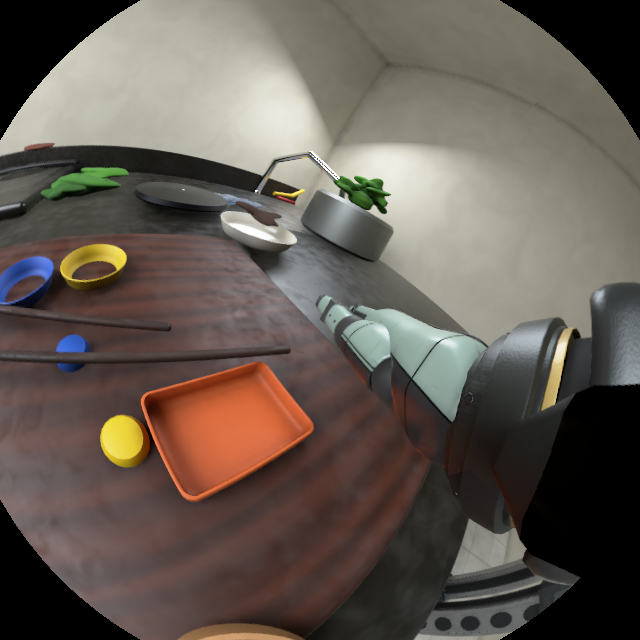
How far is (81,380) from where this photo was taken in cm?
10.8

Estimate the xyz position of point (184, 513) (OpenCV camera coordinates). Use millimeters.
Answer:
(-94, 135, 90)

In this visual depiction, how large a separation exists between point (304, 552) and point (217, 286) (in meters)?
0.349

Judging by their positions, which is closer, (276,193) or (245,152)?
(276,193)

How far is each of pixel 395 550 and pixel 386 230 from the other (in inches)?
47.48

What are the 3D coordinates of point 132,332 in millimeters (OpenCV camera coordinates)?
(-202, 13, 178)

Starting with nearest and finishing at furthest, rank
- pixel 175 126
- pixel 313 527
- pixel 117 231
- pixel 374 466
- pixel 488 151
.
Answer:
pixel 313 527 < pixel 374 466 < pixel 117 231 < pixel 175 126 < pixel 488 151

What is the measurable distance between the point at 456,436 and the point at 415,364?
3.0cm

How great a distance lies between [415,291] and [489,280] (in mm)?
830

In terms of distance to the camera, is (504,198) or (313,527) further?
(504,198)

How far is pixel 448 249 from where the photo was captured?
5.147 feet

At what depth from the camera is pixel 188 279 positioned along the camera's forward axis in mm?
295

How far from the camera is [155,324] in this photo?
0.574ft

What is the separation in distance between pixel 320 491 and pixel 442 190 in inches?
83.88

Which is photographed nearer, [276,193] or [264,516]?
[264,516]

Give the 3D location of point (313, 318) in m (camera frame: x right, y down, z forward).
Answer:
(-0.013, -0.003, 0.430)

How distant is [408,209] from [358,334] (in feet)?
6.751

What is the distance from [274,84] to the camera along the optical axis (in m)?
1.125

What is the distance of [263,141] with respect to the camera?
1563 millimetres

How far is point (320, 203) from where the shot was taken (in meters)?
1.034

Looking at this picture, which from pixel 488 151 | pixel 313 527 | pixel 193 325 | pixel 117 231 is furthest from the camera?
pixel 488 151

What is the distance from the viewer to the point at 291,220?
1.155 metres

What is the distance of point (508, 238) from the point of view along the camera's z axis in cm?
121.7
